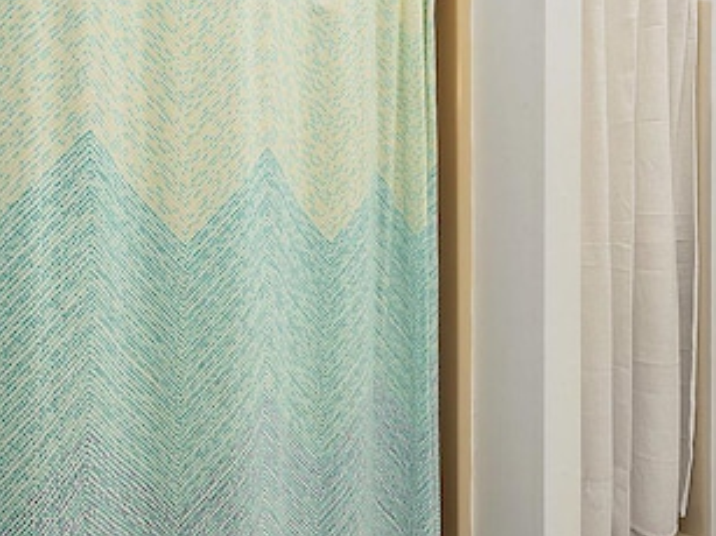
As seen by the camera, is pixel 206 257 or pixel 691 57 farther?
pixel 691 57

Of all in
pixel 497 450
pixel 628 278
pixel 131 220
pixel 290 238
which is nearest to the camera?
pixel 131 220

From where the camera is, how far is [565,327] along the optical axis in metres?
1.02

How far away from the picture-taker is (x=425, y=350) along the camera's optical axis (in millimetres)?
1031

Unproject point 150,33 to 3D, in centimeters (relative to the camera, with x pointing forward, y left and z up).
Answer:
(75, 28, 32)

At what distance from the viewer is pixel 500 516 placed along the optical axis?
3.58 feet

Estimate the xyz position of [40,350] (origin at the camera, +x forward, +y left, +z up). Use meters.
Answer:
(0.68, 0.36, -0.09)

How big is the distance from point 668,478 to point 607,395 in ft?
1.16

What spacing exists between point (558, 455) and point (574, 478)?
8 cm

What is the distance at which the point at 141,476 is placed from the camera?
76 centimetres

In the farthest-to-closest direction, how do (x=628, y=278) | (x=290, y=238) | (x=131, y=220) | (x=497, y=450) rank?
(x=628, y=278), (x=497, y=450), (x=290, y=238), (x=131, y=220)

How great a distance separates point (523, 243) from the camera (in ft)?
3.31

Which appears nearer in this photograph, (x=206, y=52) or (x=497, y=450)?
(x=206, y=52)

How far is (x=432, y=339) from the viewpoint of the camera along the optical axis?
40.8 inches

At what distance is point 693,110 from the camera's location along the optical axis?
1493mm

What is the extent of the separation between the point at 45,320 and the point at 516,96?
832 millimetres

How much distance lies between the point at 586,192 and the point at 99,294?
3.34ft

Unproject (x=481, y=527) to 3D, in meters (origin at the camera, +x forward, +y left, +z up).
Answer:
(1.13, -0.25, -0.51)

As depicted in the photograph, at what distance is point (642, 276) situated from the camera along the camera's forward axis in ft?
4.57

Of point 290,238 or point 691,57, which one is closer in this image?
point 290,238

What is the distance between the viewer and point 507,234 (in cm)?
104

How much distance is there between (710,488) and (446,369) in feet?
3.54

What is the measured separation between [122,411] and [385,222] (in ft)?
1.69
